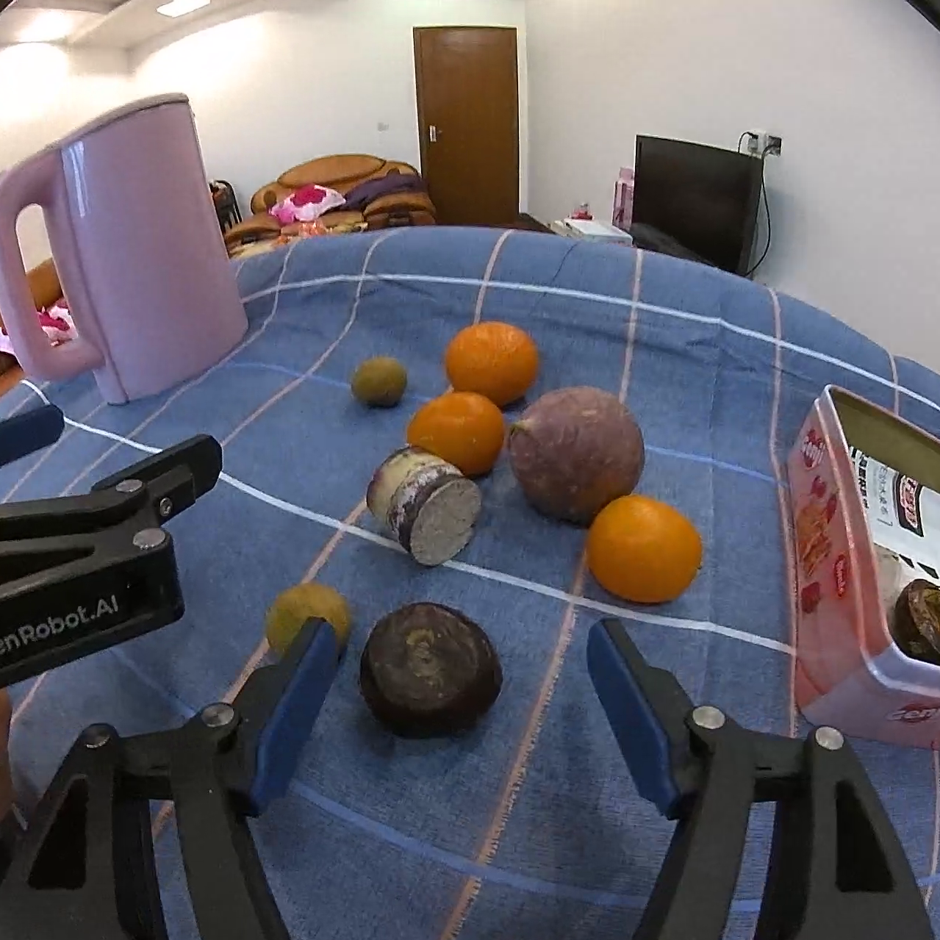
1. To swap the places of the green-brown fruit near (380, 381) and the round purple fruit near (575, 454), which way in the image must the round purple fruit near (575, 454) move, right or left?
left
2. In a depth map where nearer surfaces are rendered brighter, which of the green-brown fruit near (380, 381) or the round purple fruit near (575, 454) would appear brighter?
the round purple fruit
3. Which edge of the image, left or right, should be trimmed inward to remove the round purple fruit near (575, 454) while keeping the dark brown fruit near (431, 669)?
right
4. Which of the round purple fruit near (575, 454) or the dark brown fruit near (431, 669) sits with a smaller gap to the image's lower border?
the dark brown fruit
